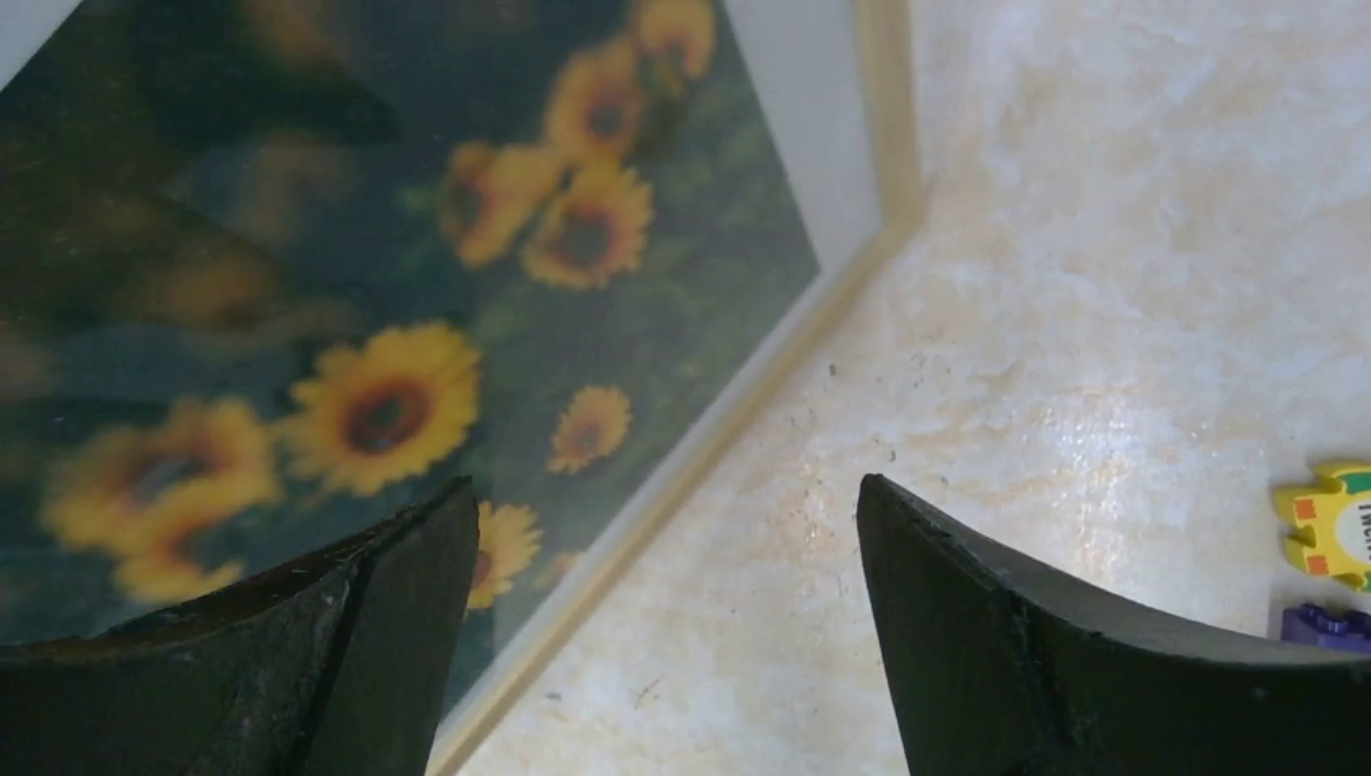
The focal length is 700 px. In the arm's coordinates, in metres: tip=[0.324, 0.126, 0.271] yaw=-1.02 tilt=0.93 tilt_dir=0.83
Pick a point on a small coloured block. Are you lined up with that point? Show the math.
Small coloured block: pixel (1326, 510)
Spot straight below the gripper: (834, 436)
Offset right in the picture ≈ 0.215 m
Offset up in the picture ≈ -0.026 m
Picture right, in the arm's axes = (cos(yaw), sin(yaw)) = (cos(-1.02), sin(-1.02)) = (0.523, -0.852)
Picture up, in the arm's axes = (-sin(yaw), cos(yaw)) = (0.852, 0.523)
Move = offset right * picture right + offset up * picture up = 0.215 * (0.523, -0.852) + (-0.026) * (0.852, 0.523) = (0.090, -0.197) m
Goal = tip + move = (0.324, 0.126) + (0.090, -0.197) = (0.414, -0.071) m
Distance to move = sqrt(0.090^2 + (-0.197)^2) = 0.217 m
Lined up (within 0.02 m)? 0.217 >= 0.02, so no
